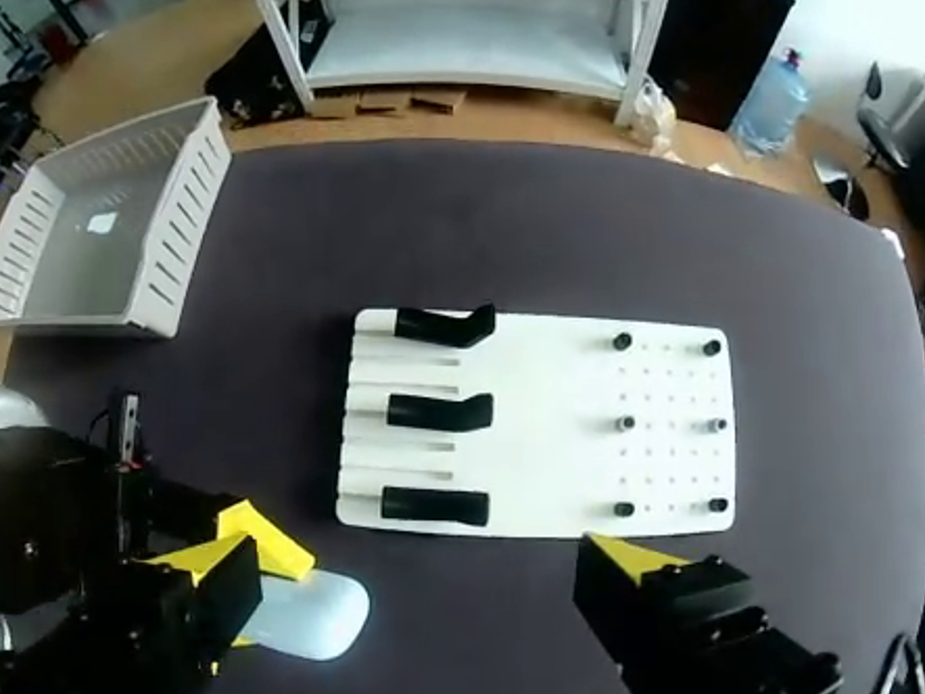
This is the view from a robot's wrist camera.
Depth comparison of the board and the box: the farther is the box.
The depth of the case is 14 cm.
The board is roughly 16 cm across.
